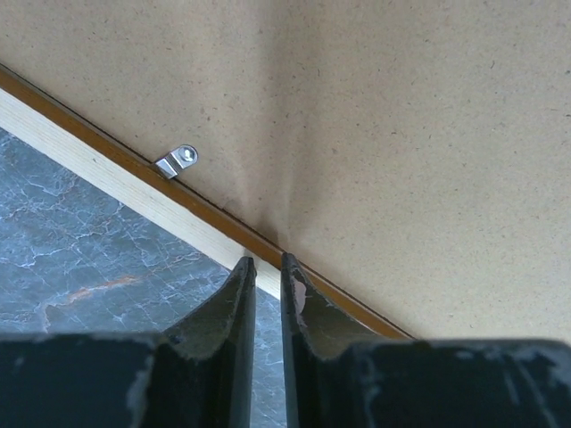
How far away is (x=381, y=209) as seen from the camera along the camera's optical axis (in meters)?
0.15

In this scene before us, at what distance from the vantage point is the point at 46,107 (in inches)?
5.48

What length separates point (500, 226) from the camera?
0.15 metres

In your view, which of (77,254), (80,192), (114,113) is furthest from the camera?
(77,254)

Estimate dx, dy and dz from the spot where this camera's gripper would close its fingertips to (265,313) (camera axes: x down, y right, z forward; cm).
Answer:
(3.2, -0.4, 5.0)

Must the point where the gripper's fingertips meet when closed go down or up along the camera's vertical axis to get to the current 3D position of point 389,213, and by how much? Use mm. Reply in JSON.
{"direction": "up", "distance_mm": 19}

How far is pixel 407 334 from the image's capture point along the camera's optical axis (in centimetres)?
18.6

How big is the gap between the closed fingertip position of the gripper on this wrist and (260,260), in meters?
0.01

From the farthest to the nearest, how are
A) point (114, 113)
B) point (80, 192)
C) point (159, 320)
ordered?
1. point (159, 320)
2. point (80, 192)
3. point (114, 113)

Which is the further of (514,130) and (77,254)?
(77,254)

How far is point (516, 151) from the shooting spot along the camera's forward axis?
131 millimetres

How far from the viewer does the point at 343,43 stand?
11.8 cm

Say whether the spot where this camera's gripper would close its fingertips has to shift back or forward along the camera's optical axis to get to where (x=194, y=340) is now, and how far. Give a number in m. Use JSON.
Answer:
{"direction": "back", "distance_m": 0.078}

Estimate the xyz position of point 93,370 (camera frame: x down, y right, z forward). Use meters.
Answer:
(0.013, -0.016, 0.032)

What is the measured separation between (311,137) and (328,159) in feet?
0.03

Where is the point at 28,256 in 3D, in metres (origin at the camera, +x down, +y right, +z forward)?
(0.022, -0.134, 0.195)

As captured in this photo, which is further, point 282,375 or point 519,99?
point 282,375

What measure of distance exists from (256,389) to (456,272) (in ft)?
0.50

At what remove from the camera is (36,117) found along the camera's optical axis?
13.8 centimetres

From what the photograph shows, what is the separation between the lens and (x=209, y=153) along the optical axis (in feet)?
0.48

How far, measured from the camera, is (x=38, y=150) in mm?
147

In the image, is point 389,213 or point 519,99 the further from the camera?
point 389,213

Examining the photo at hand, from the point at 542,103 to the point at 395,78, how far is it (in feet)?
0.15

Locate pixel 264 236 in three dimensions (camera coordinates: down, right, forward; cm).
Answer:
(1.0, -0.9, 16.4)

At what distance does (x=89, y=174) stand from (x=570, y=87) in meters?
0.17

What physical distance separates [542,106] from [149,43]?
12.7 centimetres

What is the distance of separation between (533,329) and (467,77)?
4.88 inches
